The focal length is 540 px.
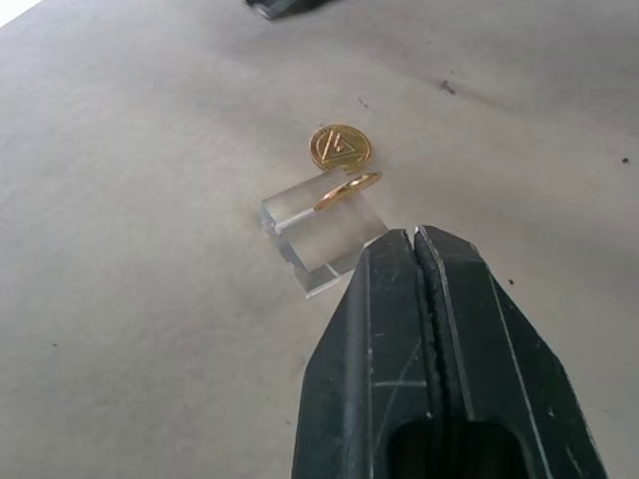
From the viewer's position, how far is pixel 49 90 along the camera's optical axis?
20.3 centimetres

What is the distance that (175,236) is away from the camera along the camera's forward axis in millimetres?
176

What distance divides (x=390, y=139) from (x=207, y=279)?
0.085m

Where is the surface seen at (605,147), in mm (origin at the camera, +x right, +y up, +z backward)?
(113, 36, -202)

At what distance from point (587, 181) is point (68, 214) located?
0.182 metres

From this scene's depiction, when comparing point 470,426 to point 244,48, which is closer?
point 470,426

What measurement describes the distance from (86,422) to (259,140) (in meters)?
0.107

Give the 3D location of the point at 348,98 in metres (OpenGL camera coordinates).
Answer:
(0.011, 0.056, -0.210)

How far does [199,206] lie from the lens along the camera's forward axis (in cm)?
18.2

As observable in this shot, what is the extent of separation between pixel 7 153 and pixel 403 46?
156mm

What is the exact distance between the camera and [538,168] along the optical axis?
0.640ft

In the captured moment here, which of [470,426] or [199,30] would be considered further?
[199,30]

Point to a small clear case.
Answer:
(318, 232)

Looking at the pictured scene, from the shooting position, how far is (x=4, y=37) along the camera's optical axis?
8.44 inches

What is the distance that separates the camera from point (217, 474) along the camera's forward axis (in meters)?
0.140

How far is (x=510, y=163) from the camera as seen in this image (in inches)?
7.71

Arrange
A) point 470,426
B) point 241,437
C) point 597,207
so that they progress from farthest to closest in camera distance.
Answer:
point 597,207
point 241,437
point 470,426

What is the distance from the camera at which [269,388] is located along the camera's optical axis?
0.152 meters
